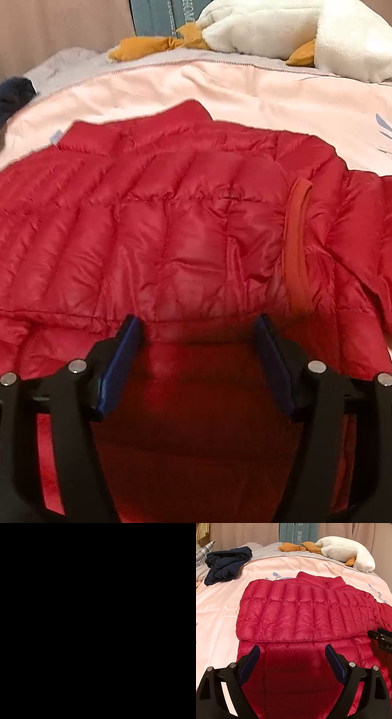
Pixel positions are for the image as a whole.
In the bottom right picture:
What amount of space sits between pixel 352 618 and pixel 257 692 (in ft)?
0.745

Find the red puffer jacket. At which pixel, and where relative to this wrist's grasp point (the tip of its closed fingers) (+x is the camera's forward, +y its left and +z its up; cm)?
(305, 613), offset (4.8, -2.4, 4.9)

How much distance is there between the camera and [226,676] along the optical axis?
5.1 cm

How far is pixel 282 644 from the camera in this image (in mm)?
149

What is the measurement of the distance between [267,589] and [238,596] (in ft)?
0.486

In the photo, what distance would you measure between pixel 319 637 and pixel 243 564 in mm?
491

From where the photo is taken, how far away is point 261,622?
0.533ft

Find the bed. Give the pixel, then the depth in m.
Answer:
[218,616], 0.209 m

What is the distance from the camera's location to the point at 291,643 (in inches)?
5.96

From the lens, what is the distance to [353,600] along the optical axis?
0.211 metres

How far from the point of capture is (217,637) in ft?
0.550

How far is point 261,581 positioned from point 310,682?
238 mm

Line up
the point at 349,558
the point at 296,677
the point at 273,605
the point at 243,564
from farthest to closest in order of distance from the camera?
the point at 349,558
the point at 243,564
the point at 273,605
the point at 296,677

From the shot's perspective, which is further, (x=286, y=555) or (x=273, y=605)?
(x=286, y=555)

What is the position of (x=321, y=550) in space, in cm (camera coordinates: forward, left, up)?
(46.3, -18.0, 46.0)

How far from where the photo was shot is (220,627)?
0.187 m

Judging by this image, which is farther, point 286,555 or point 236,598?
point 286,555

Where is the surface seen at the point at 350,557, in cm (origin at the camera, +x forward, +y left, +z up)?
(43.3, -38.5, 43.2)

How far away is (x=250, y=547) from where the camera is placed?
28.03 inches
